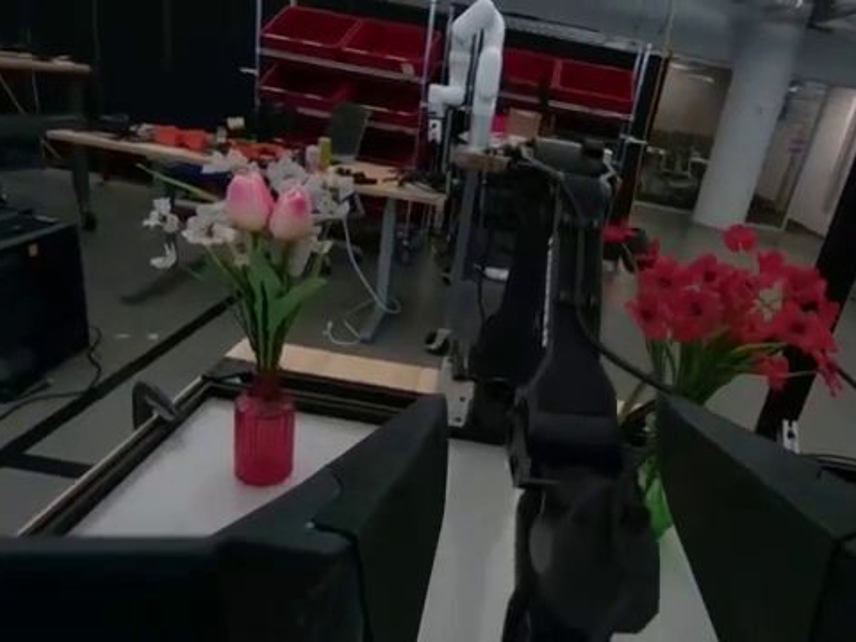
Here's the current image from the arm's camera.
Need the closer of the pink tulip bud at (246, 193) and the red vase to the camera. pink tulip bud
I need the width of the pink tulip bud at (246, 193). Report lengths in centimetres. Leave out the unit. 3.6
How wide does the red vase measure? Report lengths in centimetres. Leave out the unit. 5.6
